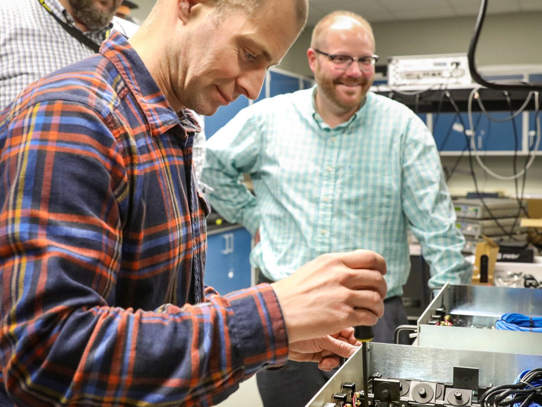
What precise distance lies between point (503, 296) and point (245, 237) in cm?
326

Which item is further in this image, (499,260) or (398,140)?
(499,260)

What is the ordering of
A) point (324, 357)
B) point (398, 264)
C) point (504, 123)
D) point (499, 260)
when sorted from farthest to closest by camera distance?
point (504, 123), point (499, 260), point (398, 264), point (324, 357)

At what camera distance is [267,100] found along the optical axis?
2.15m

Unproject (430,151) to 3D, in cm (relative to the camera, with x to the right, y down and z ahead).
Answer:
(52, -17, 195)

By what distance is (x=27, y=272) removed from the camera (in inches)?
21.7

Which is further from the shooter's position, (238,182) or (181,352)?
(238,182)

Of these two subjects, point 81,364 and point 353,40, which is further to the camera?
point 353,40

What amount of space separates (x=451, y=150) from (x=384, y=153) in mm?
4048

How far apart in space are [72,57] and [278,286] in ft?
4.11

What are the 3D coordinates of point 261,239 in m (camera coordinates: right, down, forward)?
(-0.03, 0.12, 2.04)

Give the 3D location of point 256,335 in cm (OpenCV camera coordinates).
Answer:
(-1, 13, 61)

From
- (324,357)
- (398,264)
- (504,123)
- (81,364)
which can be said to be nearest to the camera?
(81,364)

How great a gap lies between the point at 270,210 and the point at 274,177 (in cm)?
11

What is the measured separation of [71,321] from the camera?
55 cm

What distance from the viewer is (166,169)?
73 cm

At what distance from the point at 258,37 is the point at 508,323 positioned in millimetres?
1052

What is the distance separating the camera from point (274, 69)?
17.4 feet

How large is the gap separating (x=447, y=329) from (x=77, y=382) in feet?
2.78

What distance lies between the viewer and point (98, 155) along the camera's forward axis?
0.60m

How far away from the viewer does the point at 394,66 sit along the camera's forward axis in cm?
309

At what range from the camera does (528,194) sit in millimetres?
5624

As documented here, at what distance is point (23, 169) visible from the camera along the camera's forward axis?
22.7 inches
